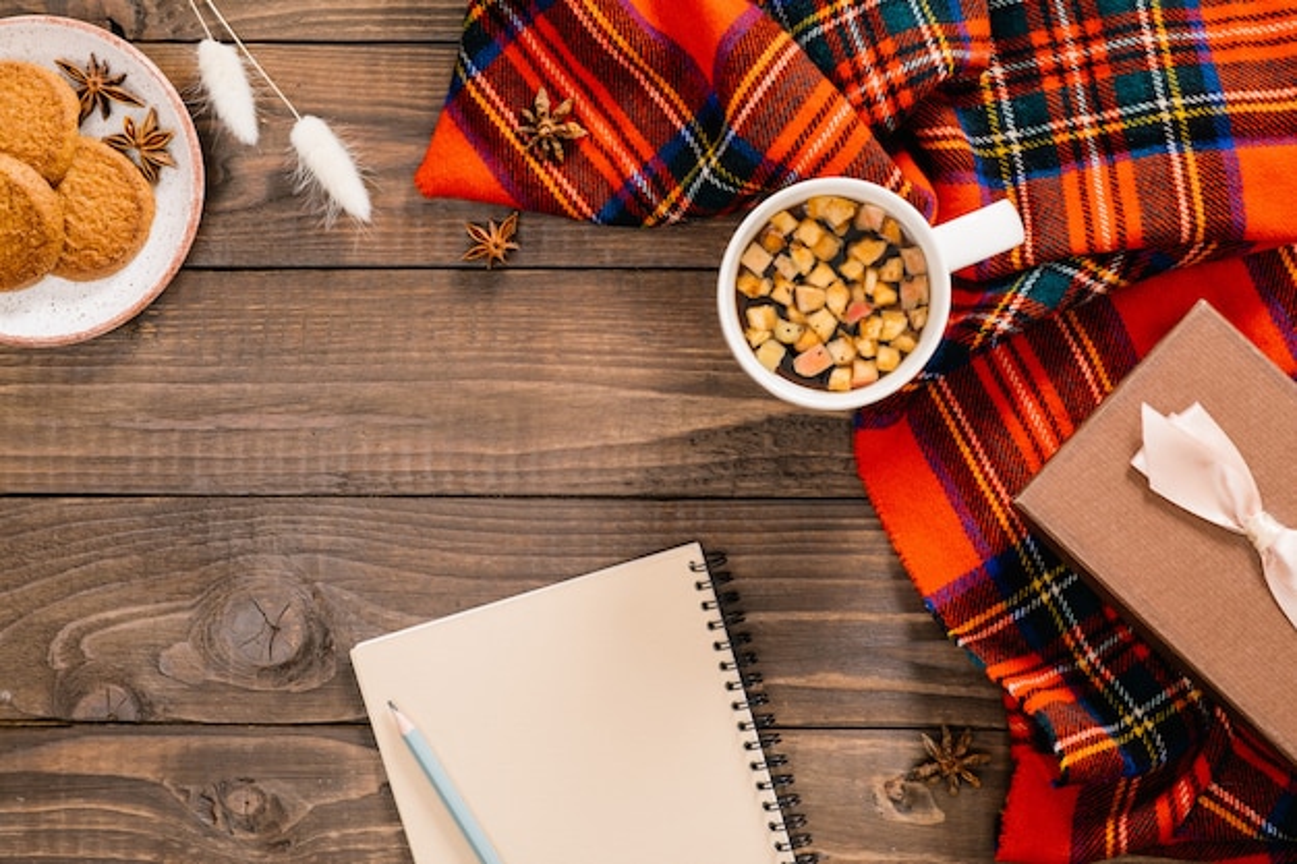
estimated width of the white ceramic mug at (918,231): 79 millimeters
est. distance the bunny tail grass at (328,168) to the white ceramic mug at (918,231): 238 millimeters
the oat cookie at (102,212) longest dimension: 51 millimeters
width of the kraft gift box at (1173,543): 89 millimeters
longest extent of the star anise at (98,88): 39 millimeters
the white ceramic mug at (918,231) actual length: 116 millimeters
